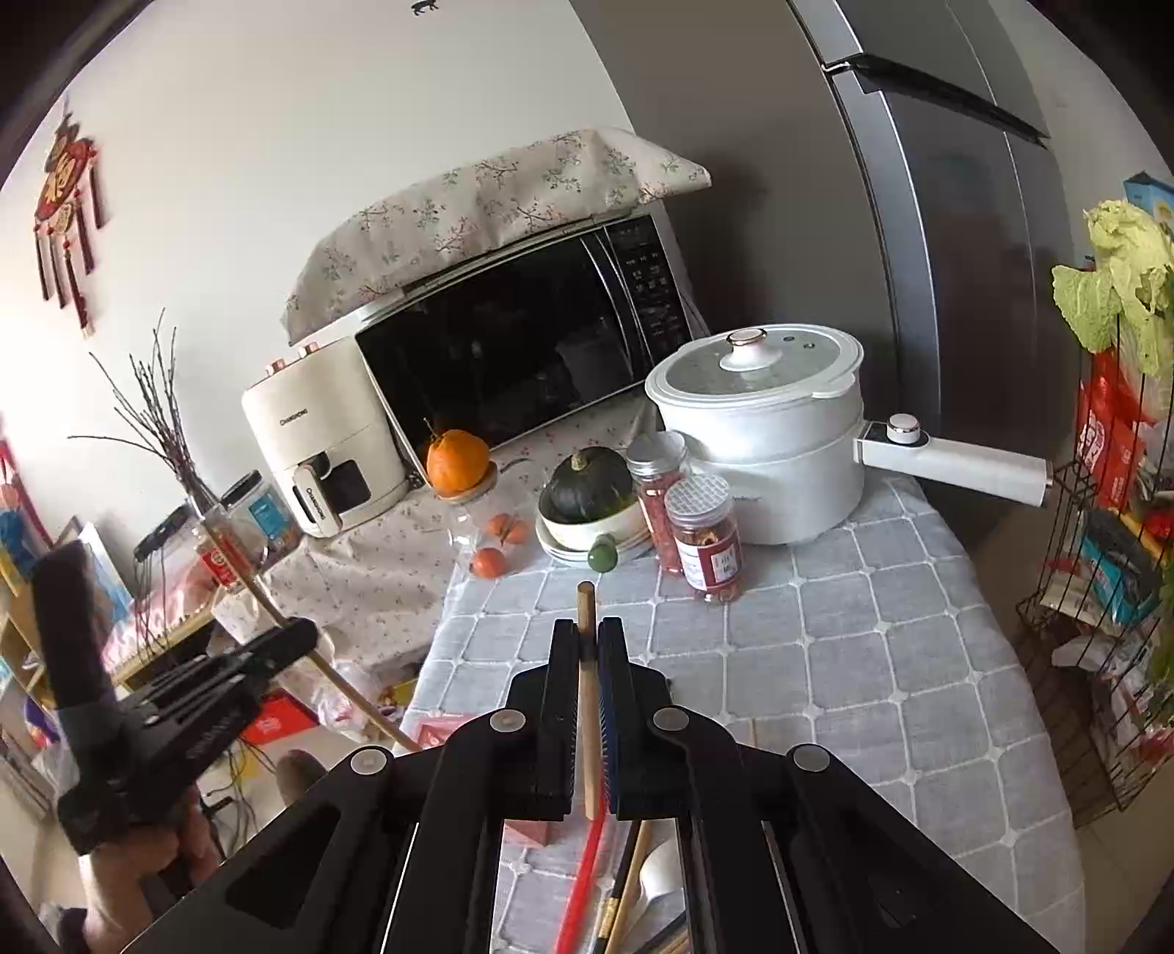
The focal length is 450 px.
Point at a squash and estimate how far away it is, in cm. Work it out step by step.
Position in the image: (588, 488)
Edge pixels: (576, 451), (597, 519)
Span in pixels = sqrt((597 - 576)**2 + (519 - 451)**2) = 71 px
Actual span ~ 8.0 cm
Depth = focal length * actual span / span in pixels = 450 * 8.0 / 71 = 50.7 cm
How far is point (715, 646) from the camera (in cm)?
38.4
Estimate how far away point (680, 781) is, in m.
0.067
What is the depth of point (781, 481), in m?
0.389
